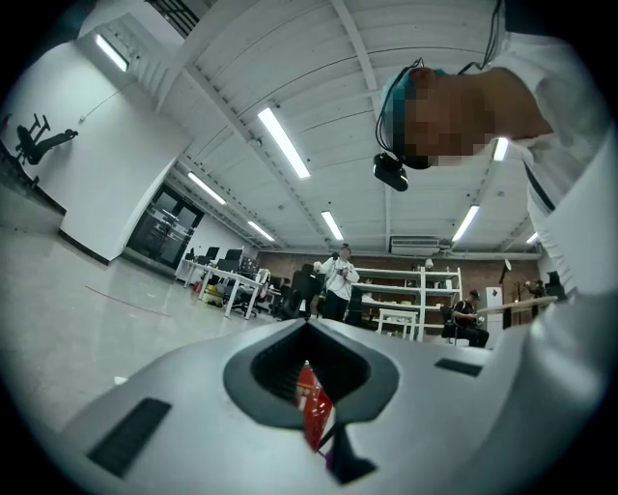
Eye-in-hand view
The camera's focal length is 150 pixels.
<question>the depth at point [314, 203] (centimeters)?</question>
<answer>343.4</answer>
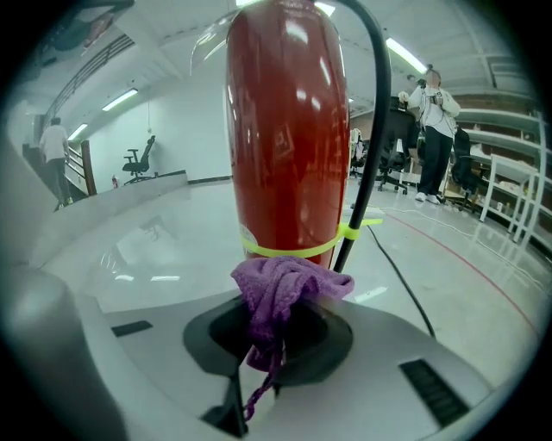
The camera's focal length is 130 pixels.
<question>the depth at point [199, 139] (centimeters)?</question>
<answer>238.0</answer>
